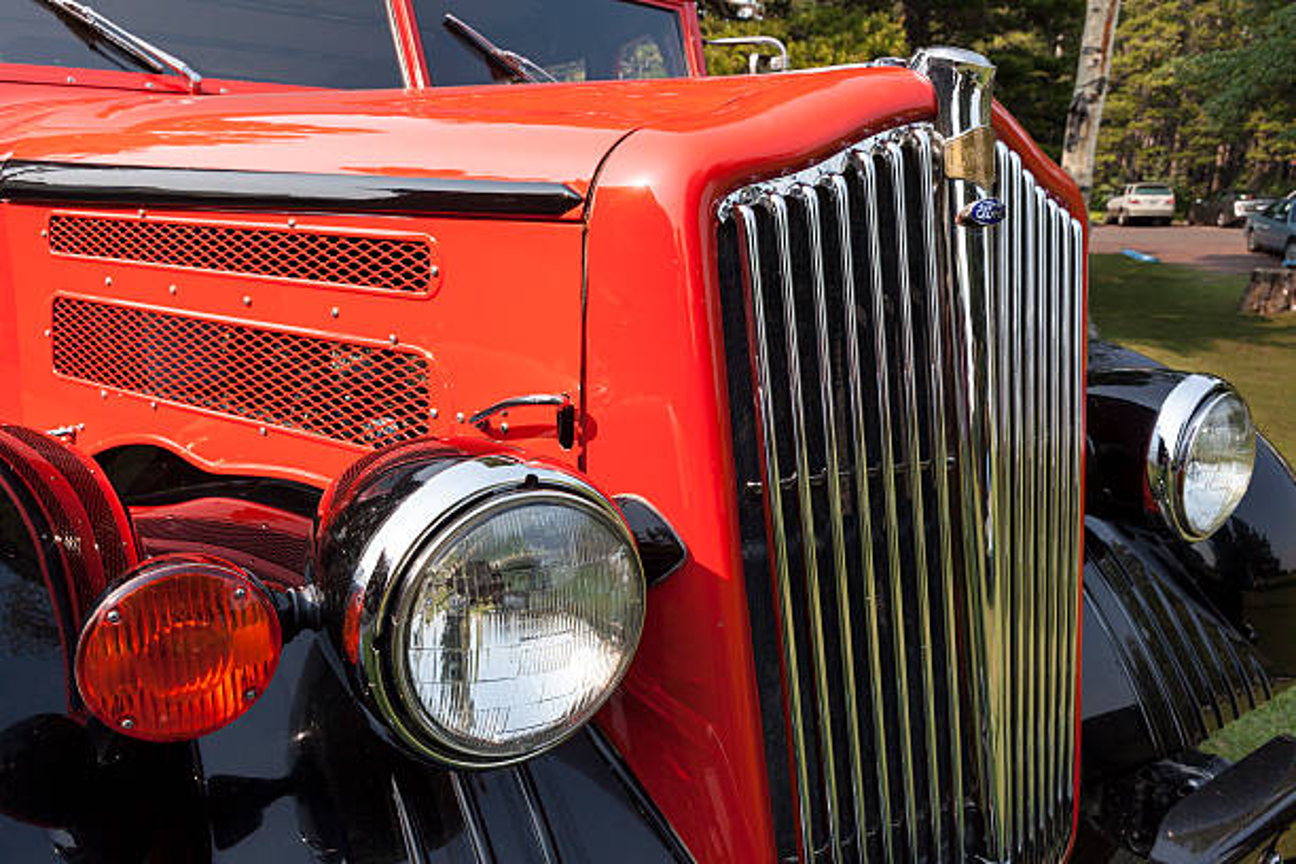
Prompt: Let's figure out how wide the headlight lens at pixel (517, 623) is.
Response: 0.18 metres.

Prompt: Need to know the nearer one: the headlight lens at pixel (517, 623) or the vertical chrome grille bar at pixel (918, 473).
Response: The headlight lens.

Prompt: What is the direct line distance between the vertical chrome grille bar at pixel (918, 473) and the headlight lens at pixel (517, 623)?
Response: 0.34 metres.

